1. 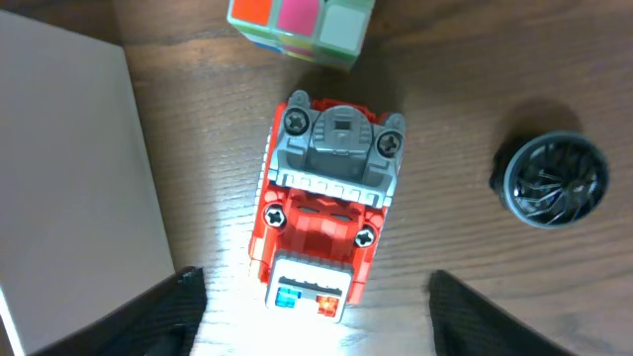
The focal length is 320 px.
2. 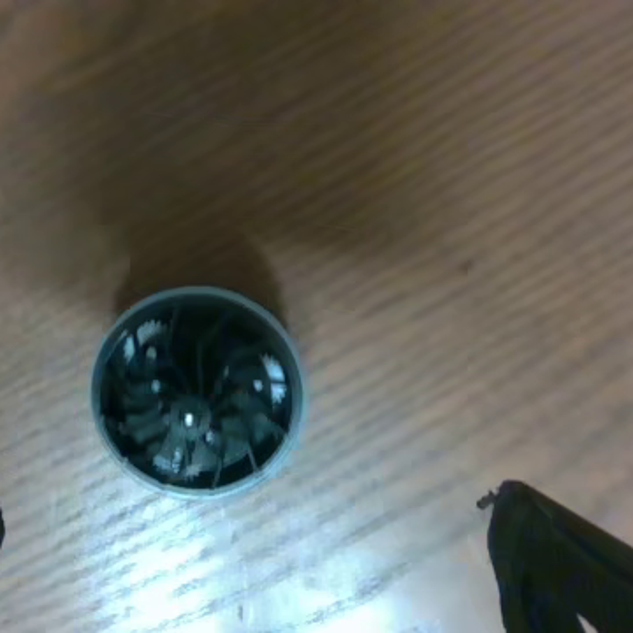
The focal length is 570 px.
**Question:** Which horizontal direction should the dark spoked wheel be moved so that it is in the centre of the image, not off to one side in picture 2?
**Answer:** Right.

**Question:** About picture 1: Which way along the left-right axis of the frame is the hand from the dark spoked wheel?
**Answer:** Left.

